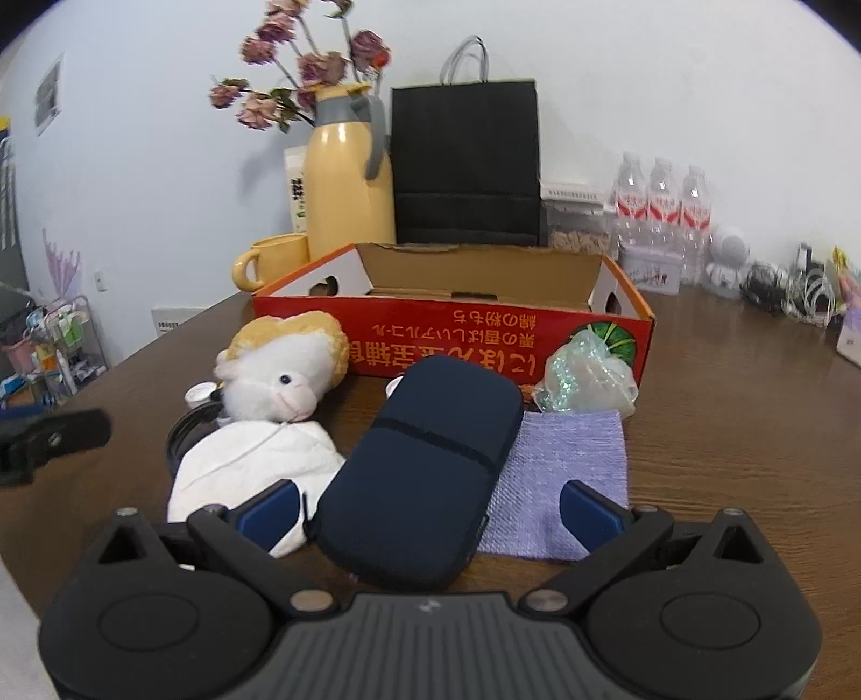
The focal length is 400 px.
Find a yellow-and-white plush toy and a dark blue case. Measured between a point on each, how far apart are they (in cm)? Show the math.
Yellow-and-white plush toy: at (275, 377), depth ≈ 22.0 cm
Dark blue case: at (425, 474), depth ≈ 18.2 cm
Difference across the image ≈ 9.9 cm
Depth difference = 22.0 − 18.2 = 3.8 cm
Straight-line distance = √(difference across the image² + depth difference²) = √(9.9² + 3.8²) = 10.6 cm
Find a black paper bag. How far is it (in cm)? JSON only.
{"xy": [466, 162], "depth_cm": 57.4}
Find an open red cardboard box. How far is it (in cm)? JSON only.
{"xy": [452, 337], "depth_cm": 29.4}
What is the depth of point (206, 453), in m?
0.191
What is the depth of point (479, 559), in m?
0.178
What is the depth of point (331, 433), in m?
0.269
